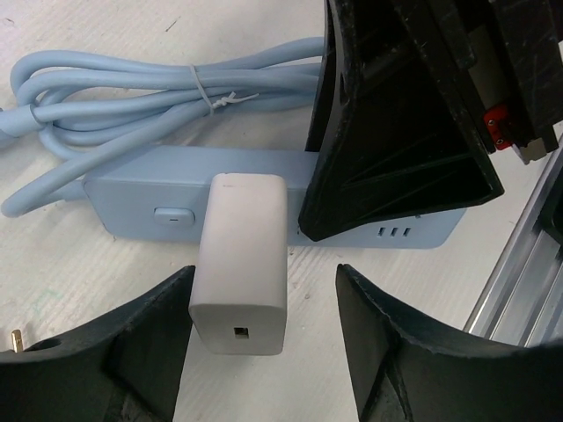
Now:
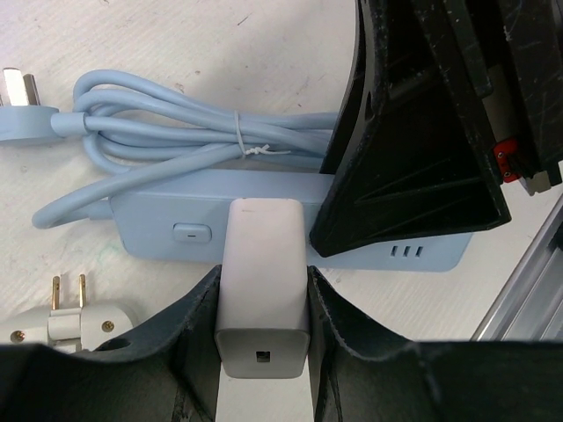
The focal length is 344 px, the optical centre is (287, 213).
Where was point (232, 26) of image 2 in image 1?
[160, 34]
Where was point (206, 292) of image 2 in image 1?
on the gripper
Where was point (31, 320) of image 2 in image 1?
out of view
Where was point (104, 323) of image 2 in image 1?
hidden
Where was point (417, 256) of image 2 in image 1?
moved
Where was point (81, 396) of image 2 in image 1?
on the gripper
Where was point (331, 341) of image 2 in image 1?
on the gripper
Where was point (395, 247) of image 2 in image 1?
moved
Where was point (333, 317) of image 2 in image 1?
on the gripper
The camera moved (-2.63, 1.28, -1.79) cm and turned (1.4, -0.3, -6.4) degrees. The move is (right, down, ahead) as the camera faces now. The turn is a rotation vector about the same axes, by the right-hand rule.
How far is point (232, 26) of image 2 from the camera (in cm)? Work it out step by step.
Match in image 1: (160, 34)
Lens distortion: small
Without the rotation = (160, 34) rotated by (-1.4, 0.3, 6.4) degrees = (184, 32)
Disparity in x = 184 - 232 = -48 px
Pixels from centre = 184 - 287 = -103 px
Depth = (focal length * move right - pixels from centre * move ahead) / disparity = (344 * (-2.63) - (-103) * (-1.79)) / (-48) = (-904.72 - 184.37) / (-48) = -1089.09 / (-48) = 22.7 cm
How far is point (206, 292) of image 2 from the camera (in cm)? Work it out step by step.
Match in image 1: it moves with the camera, so can't triangulate
Estimated depth ≈ 11.0 cm
